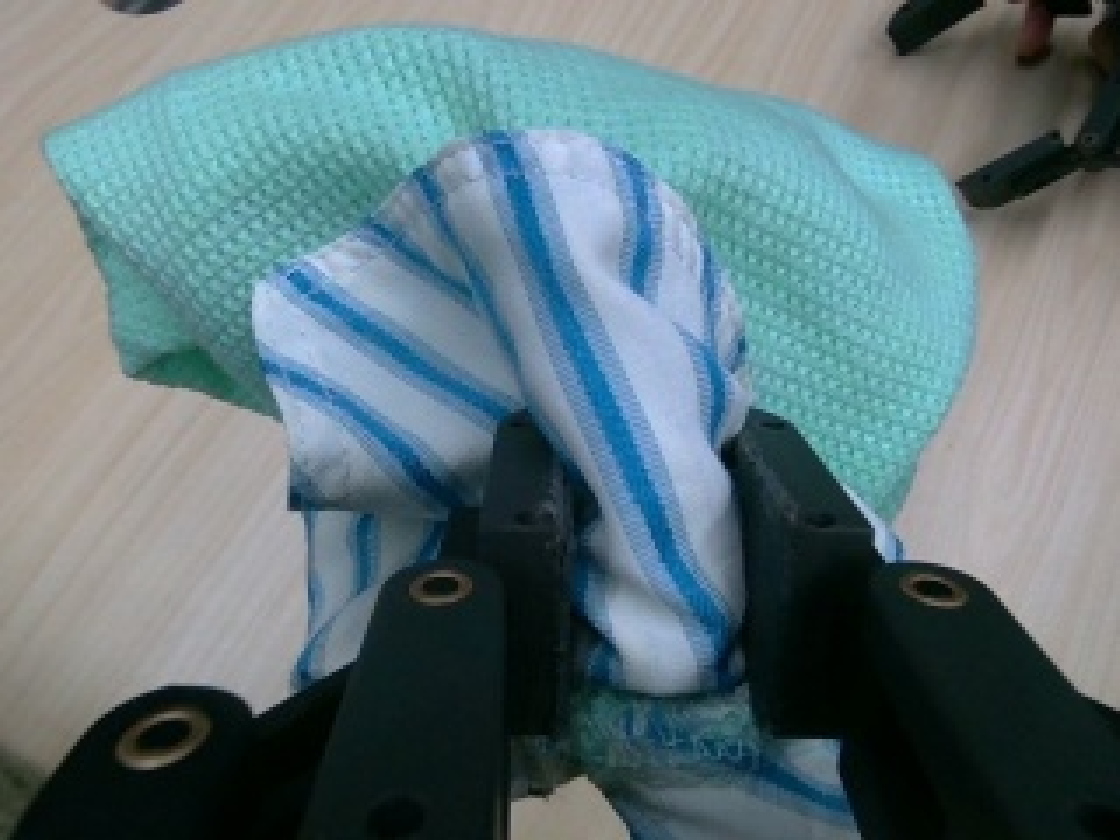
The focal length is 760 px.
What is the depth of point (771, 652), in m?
0.080
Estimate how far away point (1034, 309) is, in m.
0.317
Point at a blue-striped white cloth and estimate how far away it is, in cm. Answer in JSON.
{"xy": [526, 288], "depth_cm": 8.5}
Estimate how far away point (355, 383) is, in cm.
9.7
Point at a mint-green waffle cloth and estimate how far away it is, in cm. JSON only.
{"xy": [225, 169], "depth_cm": 9.9}
